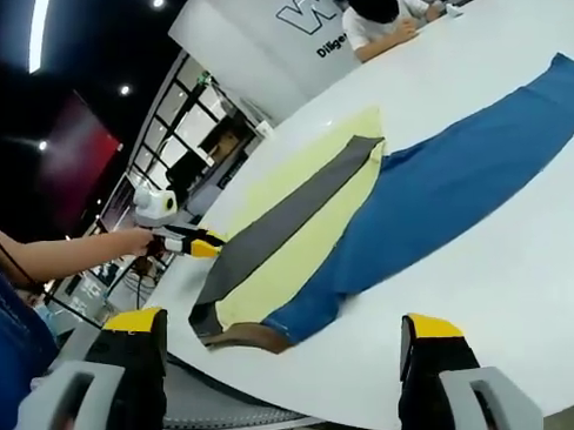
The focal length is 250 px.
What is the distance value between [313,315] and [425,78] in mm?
466

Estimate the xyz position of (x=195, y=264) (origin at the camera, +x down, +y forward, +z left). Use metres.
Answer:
(0.141, 0.646, 0.250)

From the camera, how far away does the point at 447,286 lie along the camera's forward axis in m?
0.12

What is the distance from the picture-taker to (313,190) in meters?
0.40

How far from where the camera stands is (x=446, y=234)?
0.15m

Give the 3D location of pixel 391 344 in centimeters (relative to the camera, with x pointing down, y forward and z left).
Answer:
(7.8, 12.5, -6.3)

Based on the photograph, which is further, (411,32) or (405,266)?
(411,32)

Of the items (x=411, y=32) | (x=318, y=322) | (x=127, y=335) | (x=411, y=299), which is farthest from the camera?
(x=411, y=32)

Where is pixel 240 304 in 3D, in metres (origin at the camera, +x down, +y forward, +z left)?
(0.115, 0.297, 0.058)

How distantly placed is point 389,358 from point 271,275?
0.20 metres

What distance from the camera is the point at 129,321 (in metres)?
0.08

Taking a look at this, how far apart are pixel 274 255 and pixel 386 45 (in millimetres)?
1070

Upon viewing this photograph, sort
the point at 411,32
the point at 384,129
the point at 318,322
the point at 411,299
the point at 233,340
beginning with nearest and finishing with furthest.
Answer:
the point at 411,299 < the point at 318,322 < the point at 233,340 < the point at 384,129 < the point at 411,32

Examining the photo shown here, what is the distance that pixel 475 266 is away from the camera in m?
0.12

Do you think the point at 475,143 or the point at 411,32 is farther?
the point at 411,32

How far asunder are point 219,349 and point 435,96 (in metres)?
0.45

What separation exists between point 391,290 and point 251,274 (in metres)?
0.23

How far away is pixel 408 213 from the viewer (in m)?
0.20

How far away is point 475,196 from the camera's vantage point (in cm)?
14.5

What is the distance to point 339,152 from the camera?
44.1cm

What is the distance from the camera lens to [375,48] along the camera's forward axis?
35.64 inches

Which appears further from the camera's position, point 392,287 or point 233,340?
point 233,340

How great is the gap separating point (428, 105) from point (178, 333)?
55.6 cm
